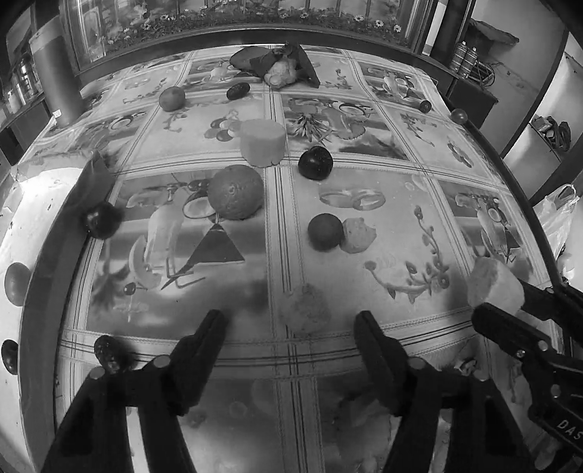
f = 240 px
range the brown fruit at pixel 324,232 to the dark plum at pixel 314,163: 6.0 cm.
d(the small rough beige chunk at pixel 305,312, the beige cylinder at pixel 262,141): 11.8 cm.
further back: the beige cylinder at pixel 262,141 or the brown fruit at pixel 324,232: The beige cylinder.
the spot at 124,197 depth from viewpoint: 15.5 cm.
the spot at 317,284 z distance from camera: 13.5 cm.
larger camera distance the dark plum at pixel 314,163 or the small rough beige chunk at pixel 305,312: The dark plum.
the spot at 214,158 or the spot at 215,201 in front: The spot at 215,201.
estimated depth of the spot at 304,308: 10.9 cm.
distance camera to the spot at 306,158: 16.5 cm.
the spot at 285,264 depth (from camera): 13.9 cm.
